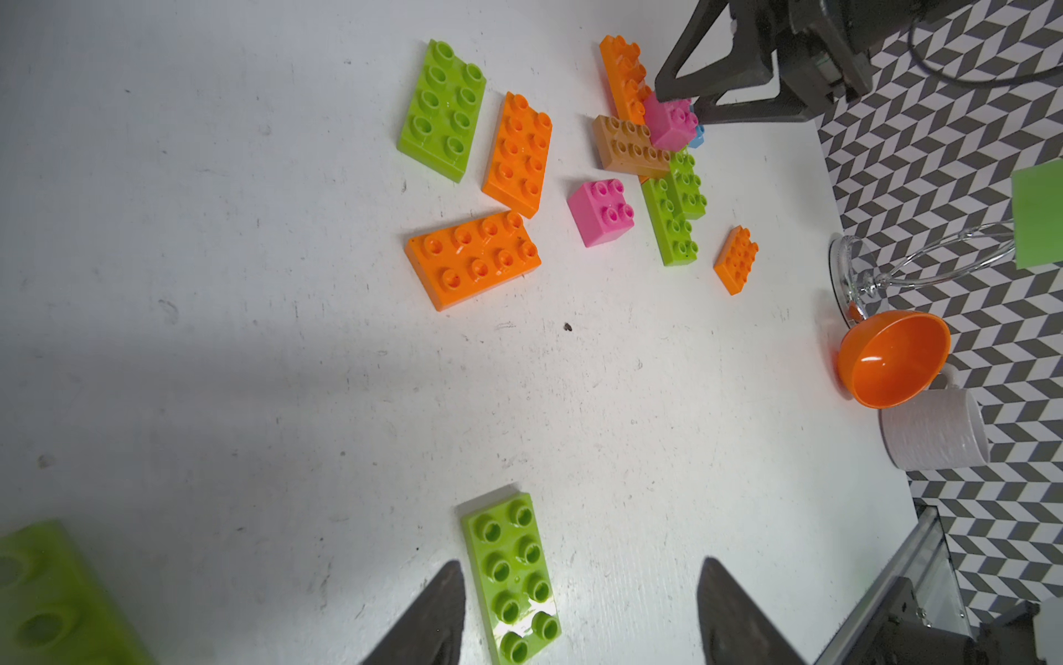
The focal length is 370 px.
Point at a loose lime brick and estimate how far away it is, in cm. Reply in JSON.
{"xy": [512, 576], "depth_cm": 17.0}
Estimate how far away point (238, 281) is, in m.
0.138
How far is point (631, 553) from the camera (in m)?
0.219
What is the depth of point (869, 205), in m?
0.616
